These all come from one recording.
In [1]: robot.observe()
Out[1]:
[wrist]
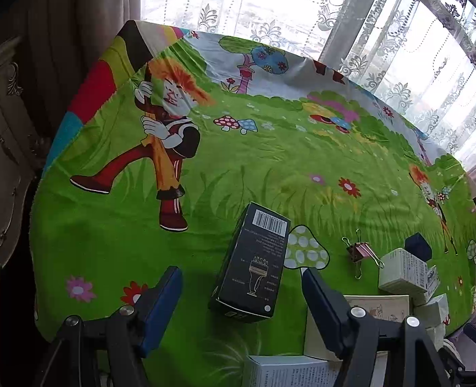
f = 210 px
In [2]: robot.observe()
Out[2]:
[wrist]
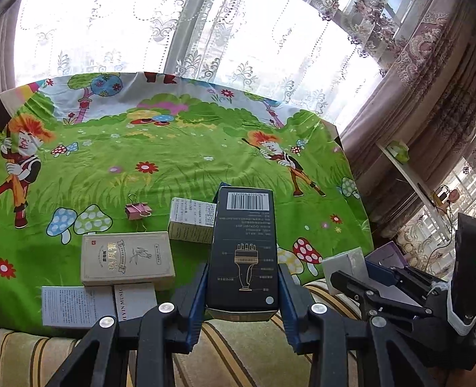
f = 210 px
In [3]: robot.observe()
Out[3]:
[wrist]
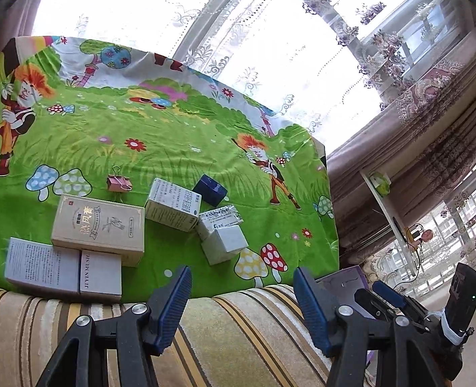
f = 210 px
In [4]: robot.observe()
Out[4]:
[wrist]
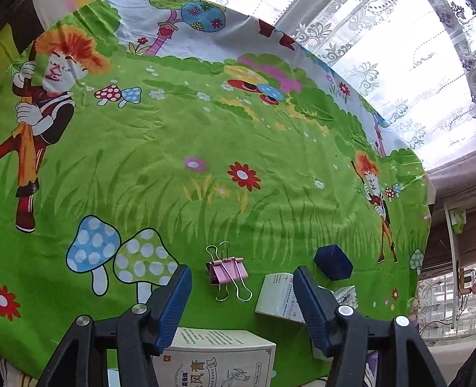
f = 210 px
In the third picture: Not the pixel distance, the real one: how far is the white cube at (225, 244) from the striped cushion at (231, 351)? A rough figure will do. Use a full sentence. The straight-line distance between the white cube at (225, 244) and the striped cushion at (231, 351) is 0.13 meters.
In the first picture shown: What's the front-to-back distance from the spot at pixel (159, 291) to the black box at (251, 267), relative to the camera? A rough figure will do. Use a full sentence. Relative to the camera, the black box at (251, 267) is deeper than the spot at pixel (159, 291) by 0.04 meters.
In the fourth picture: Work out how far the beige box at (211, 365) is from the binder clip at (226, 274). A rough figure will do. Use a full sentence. In the real scene, the beige box at (211, 365) and the binder clip at (226, 274) are separated by 0.08 meters, point to point.
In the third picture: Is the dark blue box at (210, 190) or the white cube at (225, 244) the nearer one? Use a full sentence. Looking at the dark blue box at (210, 190) and the white cube at (225, 244), what sits nearer the lens is the white cube.
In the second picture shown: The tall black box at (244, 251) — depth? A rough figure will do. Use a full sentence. Seen from the camera, the tall black box at (244, 251) lies at a depth of 0.11 meters.
